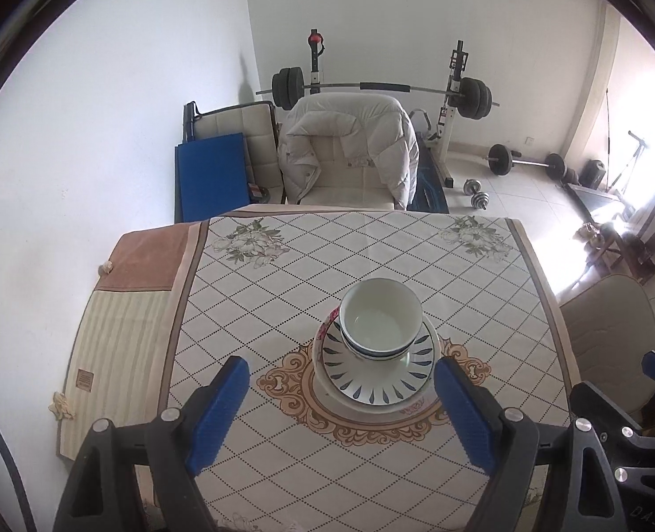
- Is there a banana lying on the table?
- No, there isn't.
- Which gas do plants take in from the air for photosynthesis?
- Carbon dioxide
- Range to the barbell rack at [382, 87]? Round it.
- 1.49 m.
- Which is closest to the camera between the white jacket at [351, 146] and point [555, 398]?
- Point [555, 398].
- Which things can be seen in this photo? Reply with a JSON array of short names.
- ["bowl", "plate", "tablecloth", "table", "chairs", "white puffy jacket", "barbells", "barbell rack", "dumbbells", "gripper jaws"]
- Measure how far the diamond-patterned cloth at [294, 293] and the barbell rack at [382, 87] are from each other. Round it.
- 1.64 m.
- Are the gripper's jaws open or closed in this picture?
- The gripper's jaws are open.
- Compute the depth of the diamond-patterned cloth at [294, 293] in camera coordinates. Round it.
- 0.52 m.
